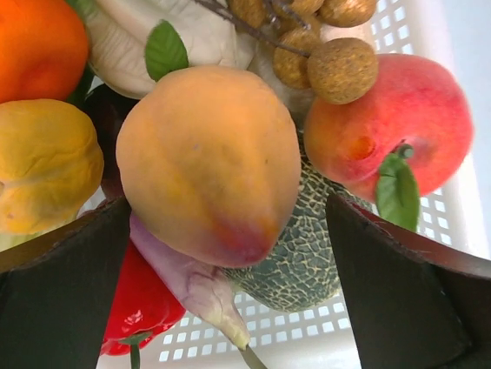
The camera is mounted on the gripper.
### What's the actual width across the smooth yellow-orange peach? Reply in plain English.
Just about 7.3 centimeters.

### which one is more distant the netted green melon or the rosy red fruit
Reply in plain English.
It's the netted green melon.

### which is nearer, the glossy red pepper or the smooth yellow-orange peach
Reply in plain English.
the smooth yellow-orange peach

